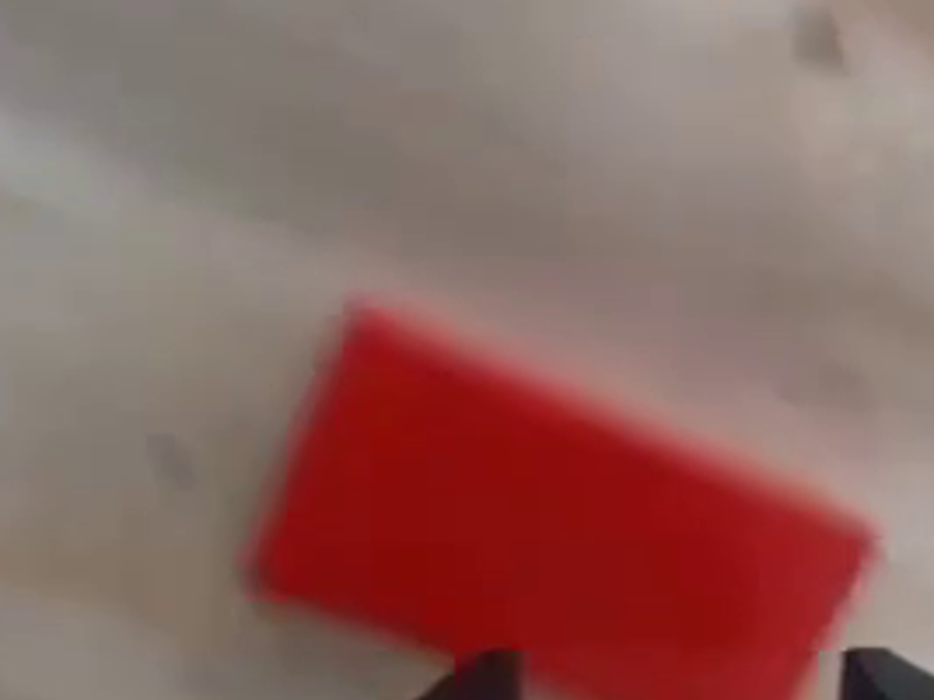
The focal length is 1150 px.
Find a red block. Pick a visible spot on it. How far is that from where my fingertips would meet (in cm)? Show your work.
Where the fingertips would meet: at (702, 694), depth ≈ 10.9 cm
Red block: at (491, 519), depth ≈ 13.2 cm
Ahead = object depth − fingertip depth = 13.2 − 10.9 = 2.3 cm
Right of the fingertips ≈ -2.2 cm
Down from the fingertips ≈ -1.6 cm
Distance = √(ahead² + right² + down²) = √(2.3² + (-2.2)² + (-1.6)²) = 3.6 cm
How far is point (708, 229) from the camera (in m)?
0.128
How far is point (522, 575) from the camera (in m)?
0.134
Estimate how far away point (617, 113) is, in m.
0.123
